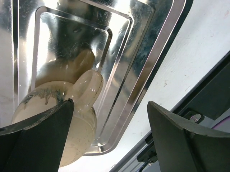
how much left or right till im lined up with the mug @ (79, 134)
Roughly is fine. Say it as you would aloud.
left four centimetres
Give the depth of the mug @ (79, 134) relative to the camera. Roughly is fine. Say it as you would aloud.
seventeen centimetres
